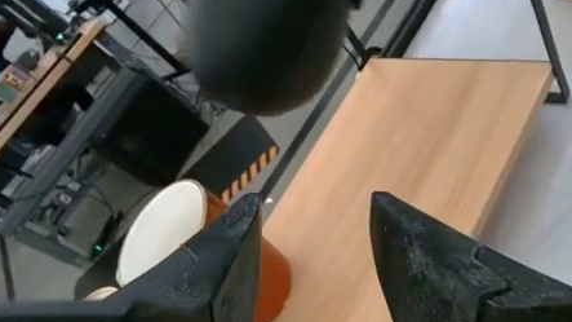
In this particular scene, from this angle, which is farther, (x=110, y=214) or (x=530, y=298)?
(x=110, y=214)

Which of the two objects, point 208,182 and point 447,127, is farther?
point 208,182

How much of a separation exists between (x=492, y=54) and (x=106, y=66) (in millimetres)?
2997

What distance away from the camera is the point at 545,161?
0.339 meters

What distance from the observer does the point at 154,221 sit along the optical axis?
334 mm

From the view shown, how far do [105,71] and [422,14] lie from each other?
288.4 centimetres

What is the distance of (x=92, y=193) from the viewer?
285.1cm

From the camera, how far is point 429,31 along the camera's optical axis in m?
0.519

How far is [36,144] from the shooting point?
124.16 inches

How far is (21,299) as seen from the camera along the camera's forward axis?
8.933ft

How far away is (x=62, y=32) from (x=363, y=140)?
281.1 centimetres

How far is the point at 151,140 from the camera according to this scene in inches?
98.50

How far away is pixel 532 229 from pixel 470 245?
0.956 feet

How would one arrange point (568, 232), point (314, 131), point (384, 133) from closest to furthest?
point (568, 232)
point (384, 133)
point (314, 131)

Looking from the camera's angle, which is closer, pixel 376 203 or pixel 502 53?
pixel 376 203

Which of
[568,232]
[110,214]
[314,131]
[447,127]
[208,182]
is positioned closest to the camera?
[568,232]

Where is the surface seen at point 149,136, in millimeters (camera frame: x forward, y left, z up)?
(2487, 816, 148)

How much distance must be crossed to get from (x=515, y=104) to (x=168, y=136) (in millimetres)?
2421

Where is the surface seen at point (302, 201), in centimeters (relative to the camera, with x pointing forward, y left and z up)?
(41.6, -1.6, -3.9)

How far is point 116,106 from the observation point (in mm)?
2402

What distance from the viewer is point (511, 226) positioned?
32.8 cm

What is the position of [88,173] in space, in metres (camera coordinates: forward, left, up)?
(2.845, 1.345, -0.086)

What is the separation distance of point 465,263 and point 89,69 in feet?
10.654
